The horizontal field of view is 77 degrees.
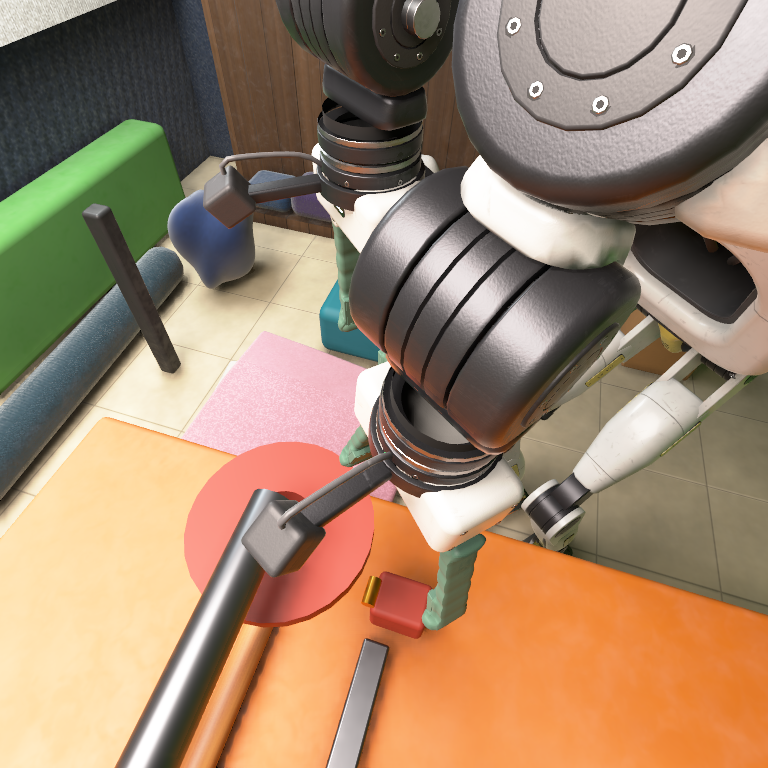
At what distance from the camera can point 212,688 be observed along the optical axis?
0.313 metres

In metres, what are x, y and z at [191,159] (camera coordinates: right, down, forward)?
(-1.093, -1.275, 2.710)

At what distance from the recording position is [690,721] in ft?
1.899

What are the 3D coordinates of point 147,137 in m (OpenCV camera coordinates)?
(-1.024, -1.067, 2.066)

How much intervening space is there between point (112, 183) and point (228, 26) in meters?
0.840

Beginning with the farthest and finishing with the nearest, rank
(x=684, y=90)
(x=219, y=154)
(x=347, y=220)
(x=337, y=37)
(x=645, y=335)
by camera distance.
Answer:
(x=219, y=154) → (x=645, y=335) → (x=347, y=220) → (x=337, y=37) → (x=684, y=90)

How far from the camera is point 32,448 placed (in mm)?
1495

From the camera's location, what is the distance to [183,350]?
1.885m

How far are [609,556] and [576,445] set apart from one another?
1.266 ft

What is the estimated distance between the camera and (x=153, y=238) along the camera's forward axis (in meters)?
2.243

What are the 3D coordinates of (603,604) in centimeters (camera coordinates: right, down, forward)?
(30.3, 30.5, 66.0)

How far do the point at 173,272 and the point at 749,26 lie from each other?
7.172 ft

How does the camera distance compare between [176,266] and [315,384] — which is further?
[176,266]

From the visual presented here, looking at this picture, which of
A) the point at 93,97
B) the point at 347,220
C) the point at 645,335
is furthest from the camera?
the point at 93,97

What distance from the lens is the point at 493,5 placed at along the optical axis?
0.108m

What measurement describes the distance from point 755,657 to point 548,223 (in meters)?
0.780

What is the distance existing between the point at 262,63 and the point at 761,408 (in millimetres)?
2491

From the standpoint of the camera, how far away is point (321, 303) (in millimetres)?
2083

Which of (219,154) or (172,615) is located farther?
(219,154)

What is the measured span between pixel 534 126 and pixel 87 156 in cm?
234.7

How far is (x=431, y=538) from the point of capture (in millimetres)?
239

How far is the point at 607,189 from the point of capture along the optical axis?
102 millimetres
